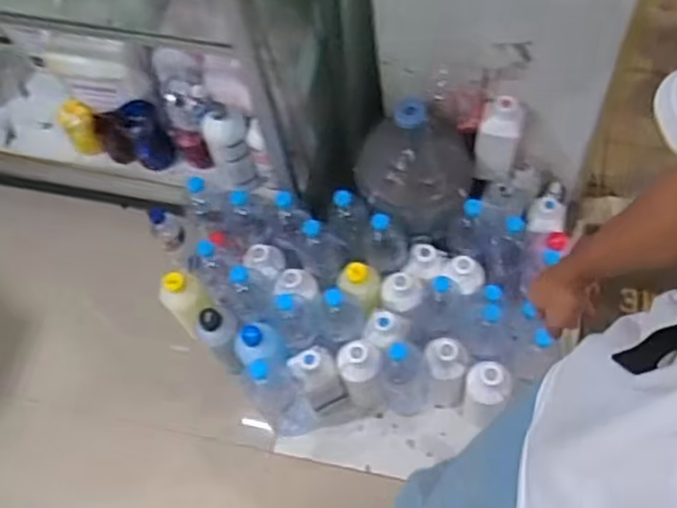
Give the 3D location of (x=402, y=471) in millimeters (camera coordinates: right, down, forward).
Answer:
(134, 455, 1466)

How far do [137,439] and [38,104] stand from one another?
0.83 meters

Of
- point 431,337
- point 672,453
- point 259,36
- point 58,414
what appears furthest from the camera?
point 58,414

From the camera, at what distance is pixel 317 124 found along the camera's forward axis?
4.776 feet

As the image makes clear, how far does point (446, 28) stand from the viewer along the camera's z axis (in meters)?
1.27

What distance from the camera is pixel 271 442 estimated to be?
1.52 m

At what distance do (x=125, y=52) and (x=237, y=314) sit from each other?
570mm

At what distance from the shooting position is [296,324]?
4.585ft

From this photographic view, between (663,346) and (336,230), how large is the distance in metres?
1.09

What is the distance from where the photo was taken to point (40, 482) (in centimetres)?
149.5

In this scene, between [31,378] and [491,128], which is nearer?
[491,128]

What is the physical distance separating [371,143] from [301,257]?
278 mm

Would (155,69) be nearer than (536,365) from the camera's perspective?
No

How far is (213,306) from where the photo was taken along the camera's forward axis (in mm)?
1458

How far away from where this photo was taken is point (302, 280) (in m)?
1.43

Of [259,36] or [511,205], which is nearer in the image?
[259,36]

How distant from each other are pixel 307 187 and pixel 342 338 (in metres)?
0.35

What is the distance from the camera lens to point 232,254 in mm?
1493

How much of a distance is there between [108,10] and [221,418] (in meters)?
0.89

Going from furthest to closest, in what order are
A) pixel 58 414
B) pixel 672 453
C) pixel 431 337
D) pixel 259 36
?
pixel 58 414
pixel 431 337
pixel 259 36
pixel 672 453

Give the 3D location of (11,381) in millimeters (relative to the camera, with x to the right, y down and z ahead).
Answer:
(-704, 278, 1616)

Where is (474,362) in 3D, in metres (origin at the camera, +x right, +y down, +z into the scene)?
(0.266, 0.213, 1.364)

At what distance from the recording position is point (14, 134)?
5.671 feet
